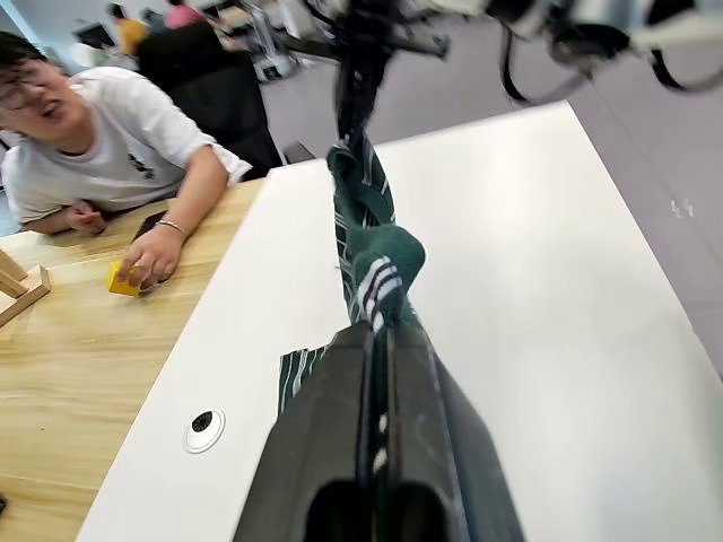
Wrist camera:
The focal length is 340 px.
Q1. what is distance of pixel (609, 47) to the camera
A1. about 25.2 cm

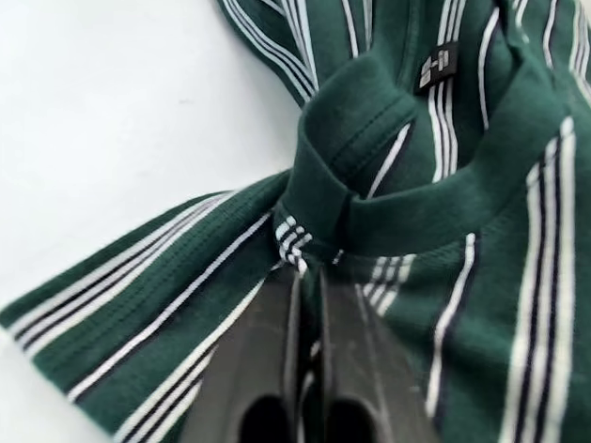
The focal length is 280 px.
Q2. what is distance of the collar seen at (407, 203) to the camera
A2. about 8.1 cm

